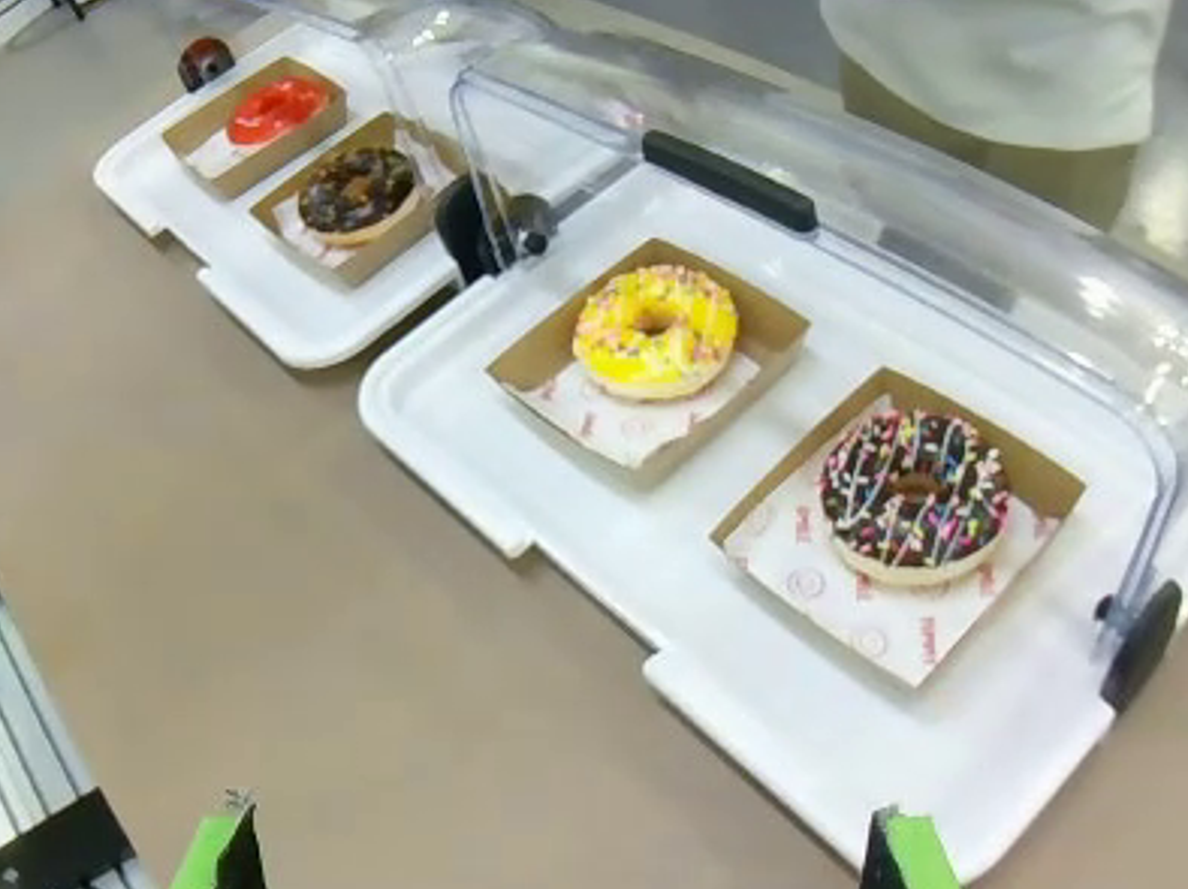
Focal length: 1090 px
If someone named the wrong side of the black handle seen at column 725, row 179 for the sprinkled donut seen at column 912, row 483 from the camera's view, which side would a correction say: right or left?
Right

Leave the leftmost of the two items and take the other. Which one gets taken, the sprinkled donut seen at column 912, row 483 or the black handle?
The sprinkled donut

Moving the black handle and the yellow donut seen at column 658, row 329 only sideways so that one eclipses the other as seen from the camera, which gets eclipsed, the yellow donut seen at column 658, row 329 or the black handle?
The yellow donut

In standard image coordinates, where y grows downward, which of the black handle or the yellow donut seen at column 658, row 329 has the smaller y value?
The black handle

